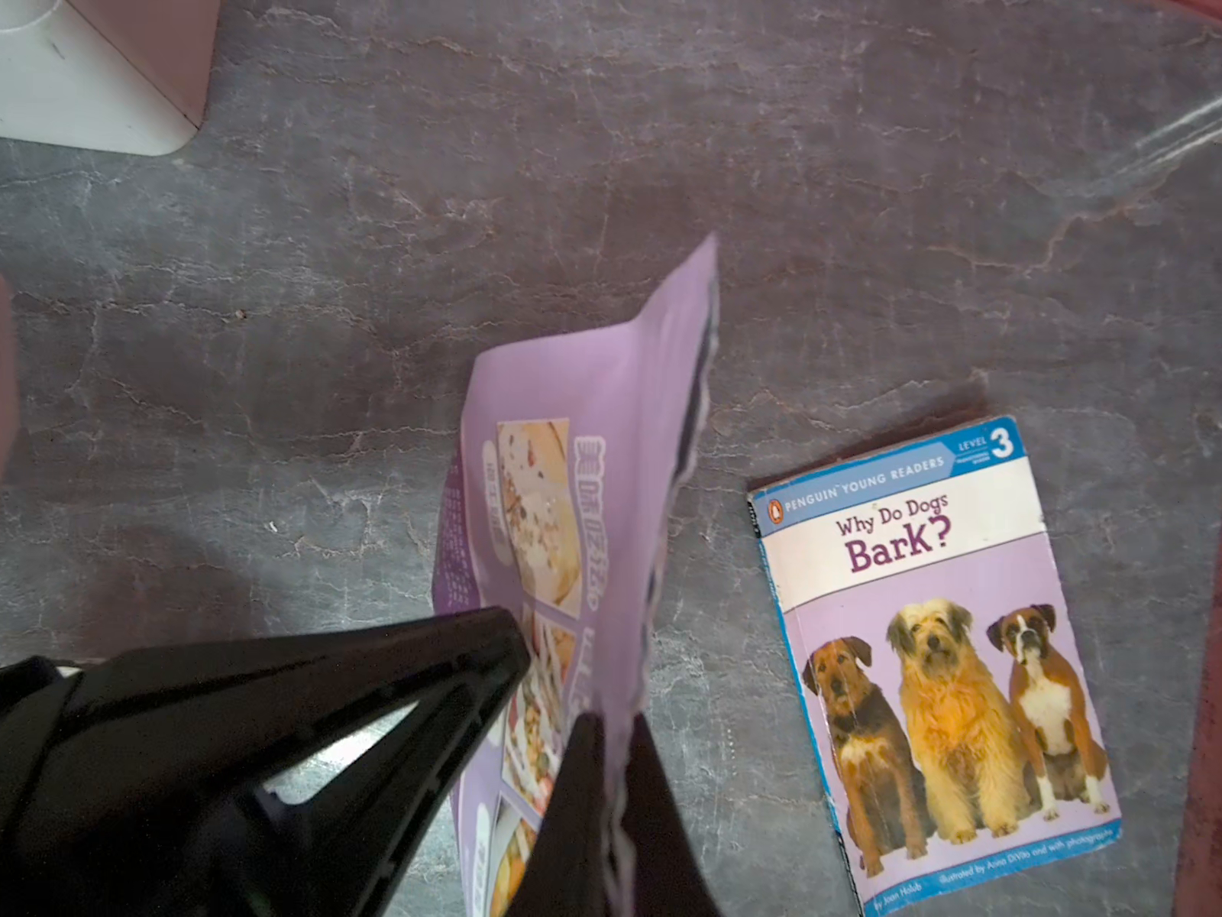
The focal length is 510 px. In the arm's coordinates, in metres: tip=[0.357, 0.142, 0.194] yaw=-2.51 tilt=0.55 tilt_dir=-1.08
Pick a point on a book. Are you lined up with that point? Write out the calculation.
Book: pixel (934, 650)
Going straight down, the gripper lands at: (576, 579)
Gap right in the picture ≈ 0.198 m
Gap up in the picture ≈ -0.036 m
Picture right, in the arm's axes = (cos(yaw), sin(yaw)) = (cos(-2.51), sin(-2.51)) = (-0.807, -0.590)
Picture up, in the arm's axes = (-sin(yaw), cos(yaw)) = (0.590, -0.807)
Move = gap right × picture right + gap up × picture up = 0.198 × (-0.807, -0.590) + (-0.036) × (0.590, -0.807) = (-0.181, -0.088) m
Target = tip + move = (0.357, 0.142) + (-0.181, -0.088) = (0.176, 0.054) m
Length of the move = √((-0.181)² + (-0.088)²) = 0.201 m
Lined up (within 0.02 m)? 0.201 ≥ 0.02, so no
